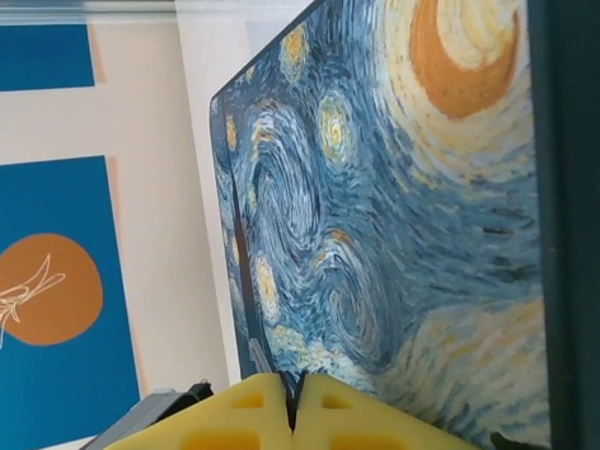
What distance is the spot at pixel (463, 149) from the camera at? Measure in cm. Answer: In camera coordinates, the spot at pixel (463, 149) has a depth of 6.3 centimeters.
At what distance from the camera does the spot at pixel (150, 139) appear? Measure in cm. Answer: Measured from the camera, the spot at pixel (150, 139) is 77.8 centimeters away.
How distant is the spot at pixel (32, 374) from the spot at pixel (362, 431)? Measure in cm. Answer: The spot at pixel (362, 431) and the spot at pixel (32, 374) sit about 76.7 centimeters from each other.
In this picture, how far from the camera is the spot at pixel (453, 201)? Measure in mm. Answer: In camera coordinates, the spot at pixel (453, 201) has a depth of 66 millimeters.
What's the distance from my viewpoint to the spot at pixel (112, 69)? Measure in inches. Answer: The distance between the lens and the spot at pixel (112, 69) is 30.2 inches.
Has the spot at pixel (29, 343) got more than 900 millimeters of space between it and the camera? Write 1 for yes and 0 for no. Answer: 0
